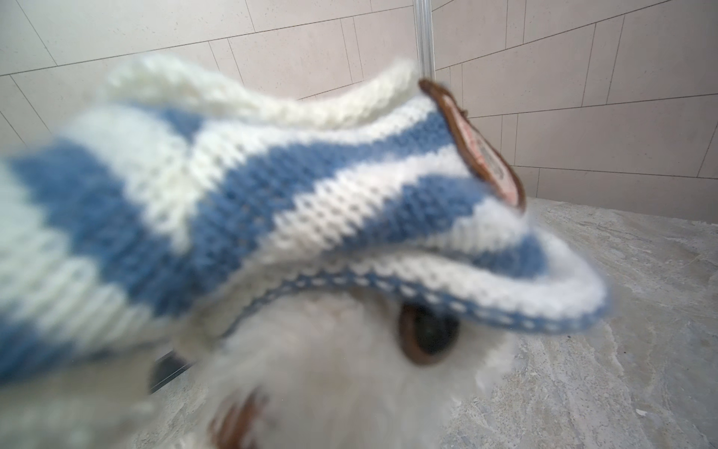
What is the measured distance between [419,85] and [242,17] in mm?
635

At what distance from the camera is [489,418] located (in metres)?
0.259

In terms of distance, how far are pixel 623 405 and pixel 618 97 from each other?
51.8cm

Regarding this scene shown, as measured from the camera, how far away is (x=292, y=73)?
1.932 feet

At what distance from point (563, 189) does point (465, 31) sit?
442 mm

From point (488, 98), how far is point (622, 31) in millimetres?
243

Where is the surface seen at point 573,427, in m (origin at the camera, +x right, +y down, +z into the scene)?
(0.216, 0.166, 0.236)

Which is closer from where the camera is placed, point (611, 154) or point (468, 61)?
point (611, 154)

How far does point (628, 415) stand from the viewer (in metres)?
0.235

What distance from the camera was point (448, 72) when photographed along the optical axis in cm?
71.5

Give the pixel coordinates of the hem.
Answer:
(388, 280)

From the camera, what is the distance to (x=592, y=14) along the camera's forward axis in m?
0.456

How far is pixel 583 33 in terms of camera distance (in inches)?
18.68

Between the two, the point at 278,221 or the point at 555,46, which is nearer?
the point at 278,221

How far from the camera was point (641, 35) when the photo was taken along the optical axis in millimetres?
422

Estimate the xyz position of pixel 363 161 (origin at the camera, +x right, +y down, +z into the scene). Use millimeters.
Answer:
(3, -14, 50)

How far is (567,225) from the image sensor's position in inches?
18.99

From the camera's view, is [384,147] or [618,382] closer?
[384,147]
